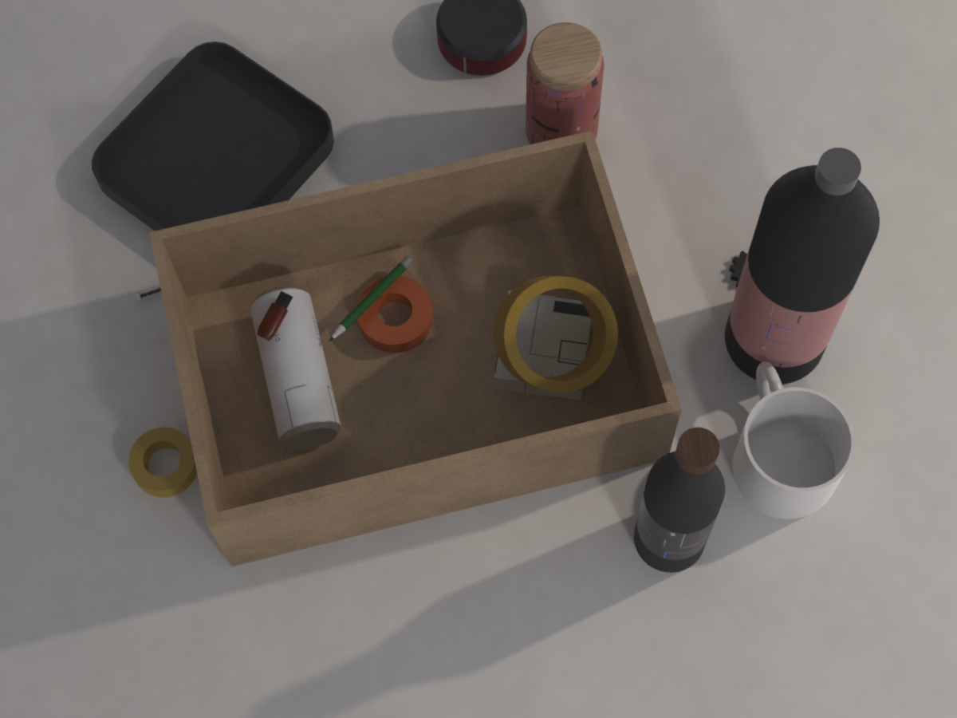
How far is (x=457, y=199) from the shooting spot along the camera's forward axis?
1.448 meters

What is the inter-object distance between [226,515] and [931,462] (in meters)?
0.596

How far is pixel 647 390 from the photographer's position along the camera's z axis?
1.398 m

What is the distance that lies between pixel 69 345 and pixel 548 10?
0.549 metres

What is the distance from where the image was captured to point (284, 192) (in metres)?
1.510

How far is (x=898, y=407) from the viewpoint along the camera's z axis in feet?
4.734

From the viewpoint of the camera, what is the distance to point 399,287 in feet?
4.821

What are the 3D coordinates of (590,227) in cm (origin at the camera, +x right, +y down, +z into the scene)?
(10.0, -11.7, 148.7)

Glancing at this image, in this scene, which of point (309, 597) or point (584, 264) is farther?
point (584, 264)

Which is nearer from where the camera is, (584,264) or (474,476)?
(474,476)

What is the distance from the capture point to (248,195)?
152.7 centimetres

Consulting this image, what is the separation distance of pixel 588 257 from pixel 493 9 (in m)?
0.258

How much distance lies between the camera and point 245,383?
4.783ft

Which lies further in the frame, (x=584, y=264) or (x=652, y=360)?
(x=584, y=264)

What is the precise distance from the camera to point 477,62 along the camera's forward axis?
155.0cm

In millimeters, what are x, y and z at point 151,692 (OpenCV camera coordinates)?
(-266, 271, 1360)

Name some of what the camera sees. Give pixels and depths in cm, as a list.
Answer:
- mug (791, 448): 142.6 cm

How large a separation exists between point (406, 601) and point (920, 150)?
628 millimetres
